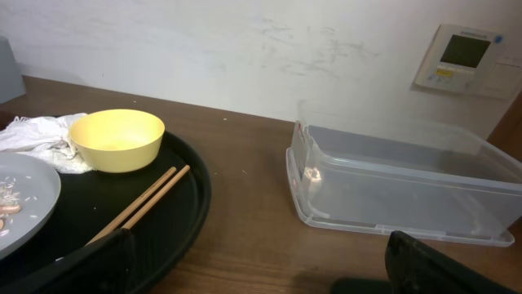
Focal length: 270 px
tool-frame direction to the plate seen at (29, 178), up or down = Down.
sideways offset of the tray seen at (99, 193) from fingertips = Left: 19.8 centimeters.
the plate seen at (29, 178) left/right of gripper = Left.
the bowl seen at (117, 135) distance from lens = 41.0 centimeters.
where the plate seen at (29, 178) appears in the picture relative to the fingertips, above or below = Above.
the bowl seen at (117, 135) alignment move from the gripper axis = Left: 22.2 centimeters / down: 8.4 centimeters.
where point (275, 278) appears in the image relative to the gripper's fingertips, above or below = Below.
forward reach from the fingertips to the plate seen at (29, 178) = 19.7 centimeters.
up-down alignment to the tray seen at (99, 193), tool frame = Down: 11.6 centimeters.
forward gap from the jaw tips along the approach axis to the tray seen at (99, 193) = 19.7 centimeters.
